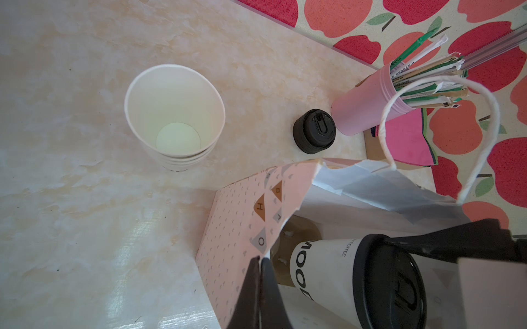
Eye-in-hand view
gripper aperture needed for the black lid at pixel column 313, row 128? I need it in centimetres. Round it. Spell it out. Nine centimetres
